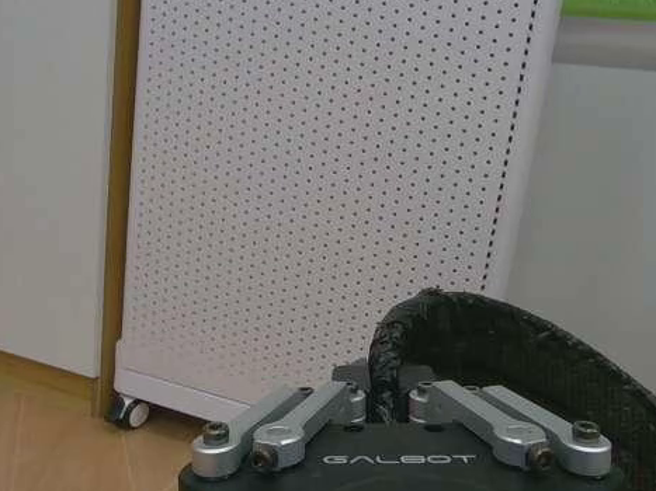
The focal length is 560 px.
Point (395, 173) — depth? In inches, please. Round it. 27 in
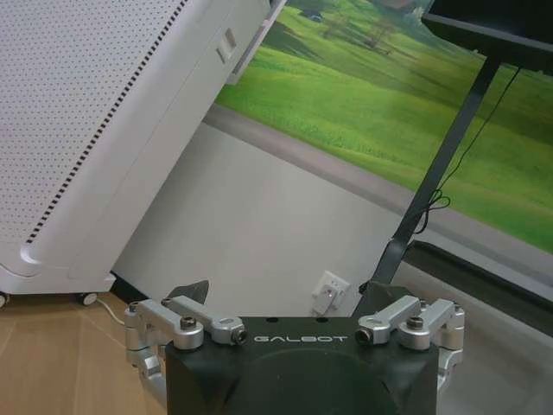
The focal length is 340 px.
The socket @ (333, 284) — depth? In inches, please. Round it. 40 in
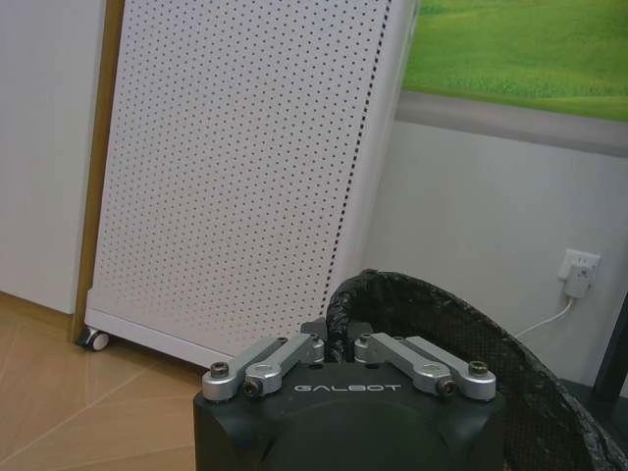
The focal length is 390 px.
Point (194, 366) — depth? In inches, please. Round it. 36 in
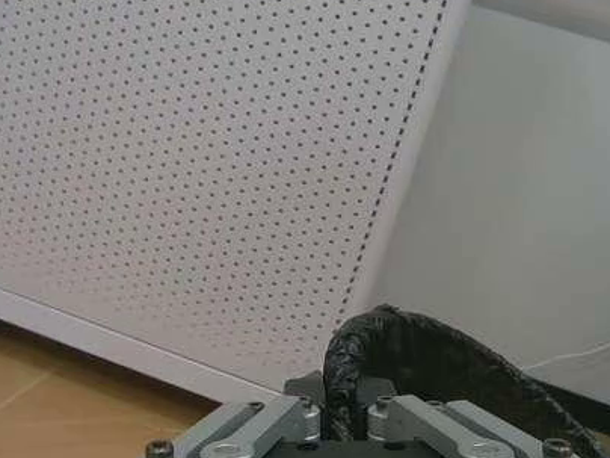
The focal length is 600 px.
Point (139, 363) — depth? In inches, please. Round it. 31 in
